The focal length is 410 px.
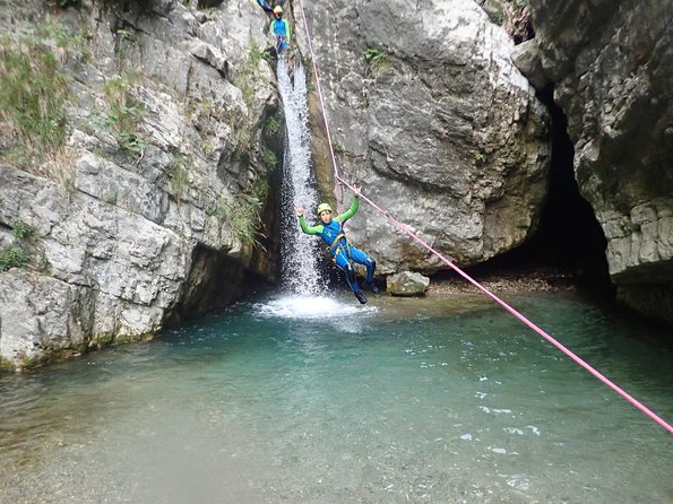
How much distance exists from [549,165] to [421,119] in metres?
3.20

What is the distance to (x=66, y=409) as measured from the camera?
462cm

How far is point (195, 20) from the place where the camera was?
935cm

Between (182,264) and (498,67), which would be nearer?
(182,264)

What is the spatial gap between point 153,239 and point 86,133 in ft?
6.88

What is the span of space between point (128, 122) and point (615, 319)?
9.82 m

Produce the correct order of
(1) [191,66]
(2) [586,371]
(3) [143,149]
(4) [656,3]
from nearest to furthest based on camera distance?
(4) [656,3] < (2) [586,371] < (3) [143,149] < (1) [191,66]

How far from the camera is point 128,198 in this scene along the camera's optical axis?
7.14 metres

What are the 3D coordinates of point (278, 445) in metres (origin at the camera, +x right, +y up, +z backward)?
(-0.57, -1.91, -4.07)

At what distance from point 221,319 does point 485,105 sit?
742 cm

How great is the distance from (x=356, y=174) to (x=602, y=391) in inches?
287

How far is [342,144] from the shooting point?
428 inches

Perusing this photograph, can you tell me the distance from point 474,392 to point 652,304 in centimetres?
499

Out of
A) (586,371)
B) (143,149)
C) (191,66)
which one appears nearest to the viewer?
(586,371)

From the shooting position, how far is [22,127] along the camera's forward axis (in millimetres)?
6368

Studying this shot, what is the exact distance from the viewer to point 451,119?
377 inches

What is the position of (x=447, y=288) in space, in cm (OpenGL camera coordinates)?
(288, -96, -1091)

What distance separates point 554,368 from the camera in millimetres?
5809

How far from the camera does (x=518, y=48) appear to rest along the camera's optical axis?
9.02 metres

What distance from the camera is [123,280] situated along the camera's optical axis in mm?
6899

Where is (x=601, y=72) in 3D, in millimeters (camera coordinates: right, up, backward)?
(3913, 2657, -6295)

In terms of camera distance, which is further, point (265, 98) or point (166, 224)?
point (265, 98)

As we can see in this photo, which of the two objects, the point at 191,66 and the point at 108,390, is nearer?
the point at 108,390
